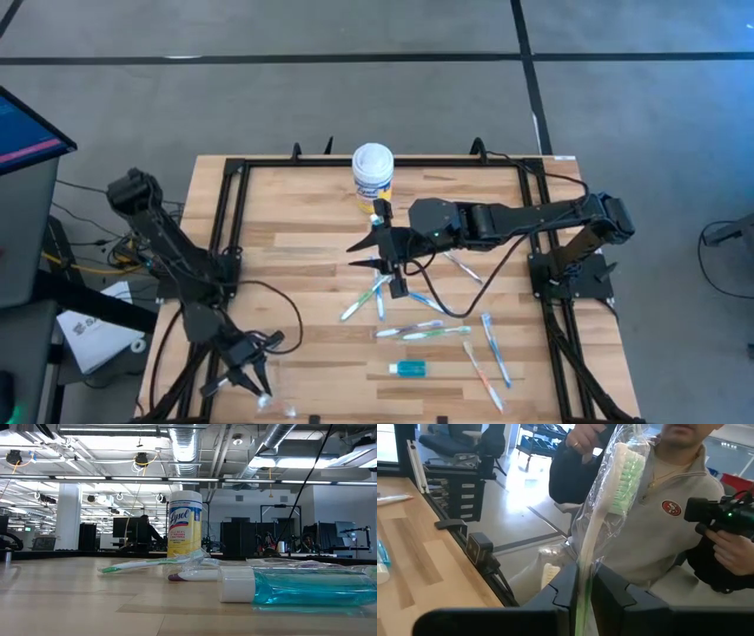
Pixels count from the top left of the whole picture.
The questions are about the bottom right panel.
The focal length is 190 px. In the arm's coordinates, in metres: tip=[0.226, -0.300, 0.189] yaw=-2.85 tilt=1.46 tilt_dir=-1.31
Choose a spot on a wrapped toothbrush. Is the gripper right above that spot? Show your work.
Wrapped toothbrush: at (613, 477)
Where the gripper would land: (584, 565)
Error right in the picture: about -0.002 m
Error up in the picture: about 0.003 m
Picture right, in the arm's axes = (cos(yaw), sin(yaw)) = (cos(-2.85), sin(-2.85)) = (-0.958, -0.287)
Picture up, in the arm's axes = (-sin(yaw), cos(yaw)) = (0.287, -0.958)
Move = error right * picture right + error up * picture up = -0.002 * (-0.958, -0.287) + 0.003 * (0.287, -0.958) = (0.003, -0.002) m
New position = tip + move = (0.226, -0.300) + (0.003, -0.002) = (0.229, -0.302) m
Distance to move = sqrt(0.003^2 + (-0.002)^2) = 0.004 m
Lined up (within 0.02 m)? 0.004 < 0.02, so yes
